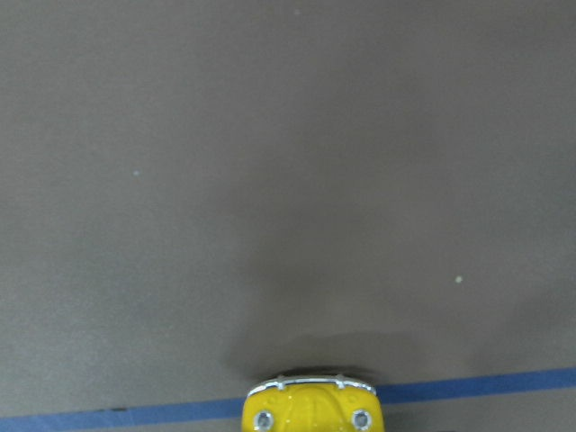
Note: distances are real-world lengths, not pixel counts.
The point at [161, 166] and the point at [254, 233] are 3.3 cm apart.
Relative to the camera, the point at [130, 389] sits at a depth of 15.5 cm.
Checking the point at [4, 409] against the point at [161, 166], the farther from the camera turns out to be the point at [4, 409].
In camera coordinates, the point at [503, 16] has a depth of 10.0 cm.
